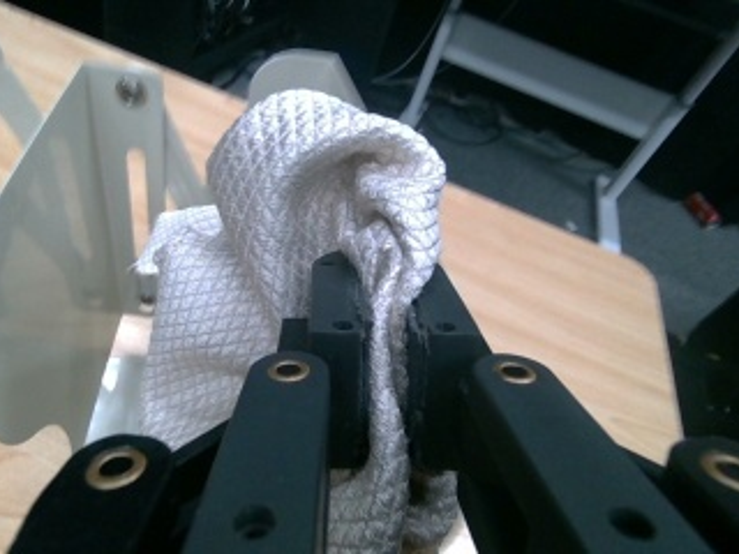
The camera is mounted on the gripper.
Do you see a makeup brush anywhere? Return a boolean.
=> false
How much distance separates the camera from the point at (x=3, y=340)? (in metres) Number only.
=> 0.130
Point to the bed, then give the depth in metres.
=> not in frame
